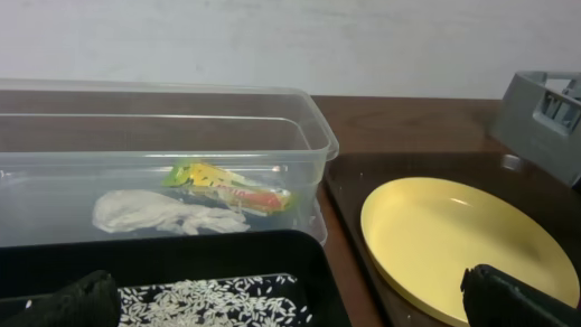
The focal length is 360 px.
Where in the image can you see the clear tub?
(129,134)

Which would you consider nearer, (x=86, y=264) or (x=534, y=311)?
(x=534, y=311)

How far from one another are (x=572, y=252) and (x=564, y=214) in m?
0.07

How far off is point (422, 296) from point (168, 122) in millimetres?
281

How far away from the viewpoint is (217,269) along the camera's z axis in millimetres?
283

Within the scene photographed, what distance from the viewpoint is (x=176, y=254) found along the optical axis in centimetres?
26.9

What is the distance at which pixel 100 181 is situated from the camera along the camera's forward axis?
251 millimetres

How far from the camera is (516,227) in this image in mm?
361

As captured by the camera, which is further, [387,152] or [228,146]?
[387,152]

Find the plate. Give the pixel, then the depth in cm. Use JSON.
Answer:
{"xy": [465, 241], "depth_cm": 35.1}

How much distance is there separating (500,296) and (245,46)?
0.54 m

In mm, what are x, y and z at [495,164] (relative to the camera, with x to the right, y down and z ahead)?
(274, 1, 486)

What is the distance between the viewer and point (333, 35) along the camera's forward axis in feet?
1.91

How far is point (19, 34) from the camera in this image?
486 millimetres

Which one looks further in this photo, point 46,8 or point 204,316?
point 46,8

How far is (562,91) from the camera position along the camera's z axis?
0.58m

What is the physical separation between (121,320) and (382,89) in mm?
550

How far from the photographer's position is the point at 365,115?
1.917ft

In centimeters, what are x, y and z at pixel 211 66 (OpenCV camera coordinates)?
(-12.4, -15.2, 56.6)
